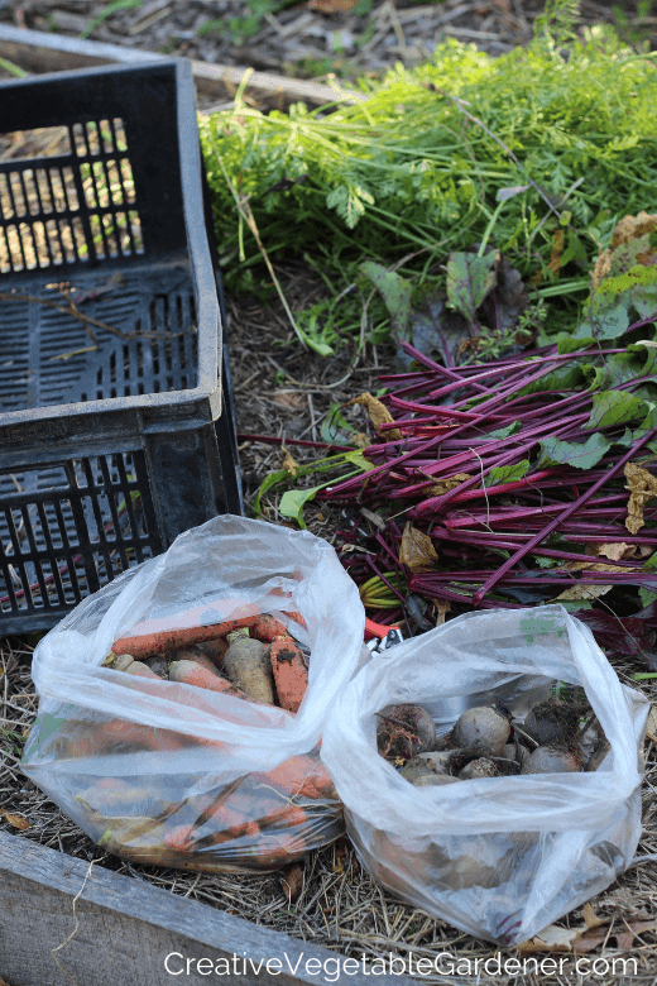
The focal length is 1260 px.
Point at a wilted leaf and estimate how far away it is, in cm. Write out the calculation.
Location: (470, 281)
Opposite edges: (461, 314), (476, 255)
Apparent span = sqrt((476 - 461)^2 + (314 - 255)^2) = 61 px
True span: about 7.1 cm
Depth = focal length * true span / apparent span = 1260 * 7.1 / 61 = 146.7 cm
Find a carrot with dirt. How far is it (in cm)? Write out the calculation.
Location: (191, 636)
Opposite edges: (114, 642), (282, 623)
Apparent span = sqrt((282 - 114)^2 + (642 - 623)^2) = 169 px
True span: about 15.4 cm
Depth = focal length * true span / apparent span = 1260 * 15.4 / 169 = 114.8 cm
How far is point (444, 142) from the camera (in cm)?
167.1
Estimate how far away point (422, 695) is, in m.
1.131
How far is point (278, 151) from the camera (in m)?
1.622
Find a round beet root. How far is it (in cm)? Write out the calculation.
Location: (404, 732)
Opposite edges: (377, 745), (432, 719)
Apparent span = sqrt((432 - 377)^2 + (745 - 719)^2) = 61 px
True span: about 5.3 cm
Depth = focal length * true span / apparent span = 1260 * 5.3 / 61 = 109.5 cm
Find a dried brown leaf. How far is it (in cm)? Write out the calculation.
Location: (552, 939)
Opposite edges: (518, 948), (586, 929)
Apparent span = sqrt((586 - 518)^2 + (948 - 929)^2) = 71 px
True span: about 5.6 cm
Depth = focal length * true span / apparent span = 1260 * 5.6 / 71 = 99.4 cm
